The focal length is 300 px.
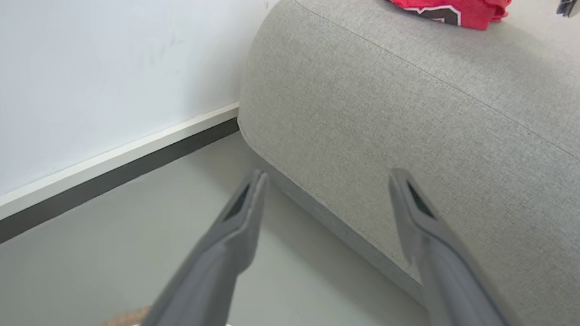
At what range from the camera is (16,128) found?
356mm

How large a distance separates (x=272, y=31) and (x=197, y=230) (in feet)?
1.040

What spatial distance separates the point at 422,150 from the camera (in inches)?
11.59

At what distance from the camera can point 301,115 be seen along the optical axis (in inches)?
14.90

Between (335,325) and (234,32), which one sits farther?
(234,32)

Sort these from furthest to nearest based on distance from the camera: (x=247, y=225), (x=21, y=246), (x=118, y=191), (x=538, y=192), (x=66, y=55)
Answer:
(x=118, y=191) > (x=21, y=246) > (x=66, y=55) > (x=538, y=192) > (x=247, y=225)

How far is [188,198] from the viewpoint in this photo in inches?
20.76

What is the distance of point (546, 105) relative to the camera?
0.257 meters

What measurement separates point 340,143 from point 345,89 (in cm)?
6.4

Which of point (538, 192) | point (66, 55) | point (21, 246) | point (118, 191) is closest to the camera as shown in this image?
point (538, 192)

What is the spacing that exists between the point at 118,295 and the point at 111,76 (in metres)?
0.280

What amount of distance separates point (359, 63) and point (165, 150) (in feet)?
1.248

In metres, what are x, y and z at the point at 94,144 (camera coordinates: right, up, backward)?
(-0.272, 0.027, -0.444)

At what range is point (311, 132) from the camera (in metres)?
0.377

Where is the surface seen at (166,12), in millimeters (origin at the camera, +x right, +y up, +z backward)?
(-162, 199, -405)

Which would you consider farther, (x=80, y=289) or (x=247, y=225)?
(x=80, y=289)

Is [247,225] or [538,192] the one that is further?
[538,192]

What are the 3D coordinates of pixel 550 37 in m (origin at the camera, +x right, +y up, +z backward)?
(0.340, 0.165, -0.347)

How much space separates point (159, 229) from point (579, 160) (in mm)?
521

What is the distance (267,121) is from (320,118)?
96mm

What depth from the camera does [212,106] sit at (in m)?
0.582

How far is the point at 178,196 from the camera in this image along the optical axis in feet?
1.731

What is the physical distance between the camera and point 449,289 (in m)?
0.064
